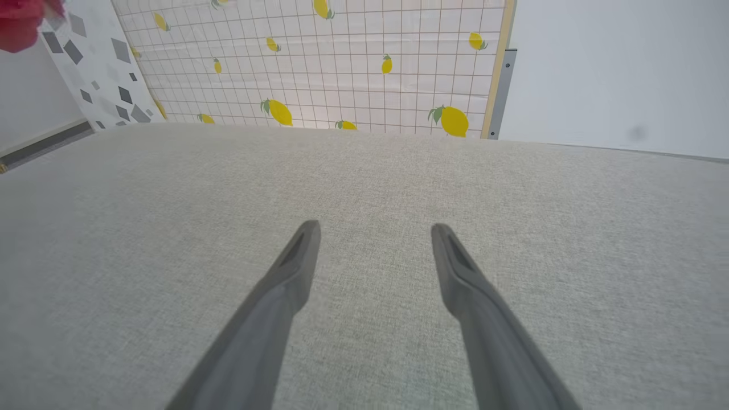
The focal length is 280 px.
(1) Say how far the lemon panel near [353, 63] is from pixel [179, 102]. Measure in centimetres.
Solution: ~73.5 centimeters.
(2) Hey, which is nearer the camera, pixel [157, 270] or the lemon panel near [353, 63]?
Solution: Pixel [157, 270].
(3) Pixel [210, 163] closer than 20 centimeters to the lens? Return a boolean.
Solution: False
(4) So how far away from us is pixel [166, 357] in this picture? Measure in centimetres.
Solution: ~15.2 centimeters.
